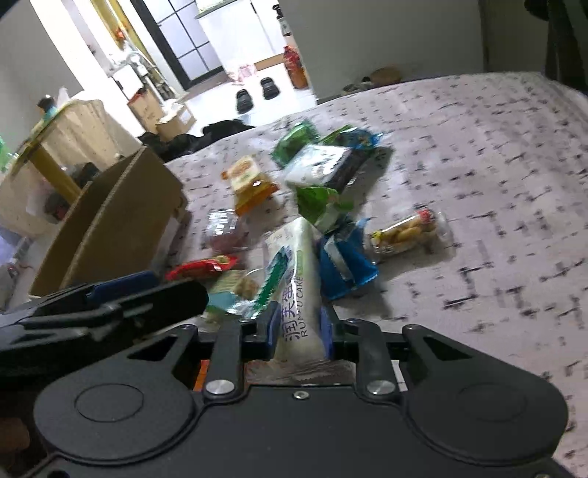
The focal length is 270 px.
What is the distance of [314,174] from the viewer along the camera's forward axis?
0.239 m

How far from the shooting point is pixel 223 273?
230mm

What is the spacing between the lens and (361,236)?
0.638ft

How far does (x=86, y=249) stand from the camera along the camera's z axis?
0.186m

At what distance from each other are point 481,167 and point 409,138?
0.275ft

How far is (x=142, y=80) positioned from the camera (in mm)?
2130

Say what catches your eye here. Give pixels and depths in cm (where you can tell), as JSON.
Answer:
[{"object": "long white cake pack", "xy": [294, 279], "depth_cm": 13.7}, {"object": "patterned bed cover", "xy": [496, 191], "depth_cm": 18.2}, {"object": "blue pack", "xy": [346, 263], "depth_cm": 18.2}, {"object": "clear peanut pack", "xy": [404, 234]}]

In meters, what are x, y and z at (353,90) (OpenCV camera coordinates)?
(0.219, -0.649, 1.033)

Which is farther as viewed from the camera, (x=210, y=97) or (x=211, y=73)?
(x=211, y=73)

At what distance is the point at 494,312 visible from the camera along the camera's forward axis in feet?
0.459

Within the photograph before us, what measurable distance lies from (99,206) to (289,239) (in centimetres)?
34.4

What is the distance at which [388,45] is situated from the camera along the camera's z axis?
3.156 feet

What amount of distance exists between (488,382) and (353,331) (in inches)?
2.06

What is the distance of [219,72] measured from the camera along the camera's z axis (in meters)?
2.464

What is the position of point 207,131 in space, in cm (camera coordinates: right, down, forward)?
(-39.5, -46.6, 103.8)

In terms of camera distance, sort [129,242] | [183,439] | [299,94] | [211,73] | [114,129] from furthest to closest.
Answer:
[211,73] → [299,94] → [114,129] → [129,242] → [183,439]

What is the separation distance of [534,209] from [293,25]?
119.7cm

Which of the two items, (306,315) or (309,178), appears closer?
(306,315)
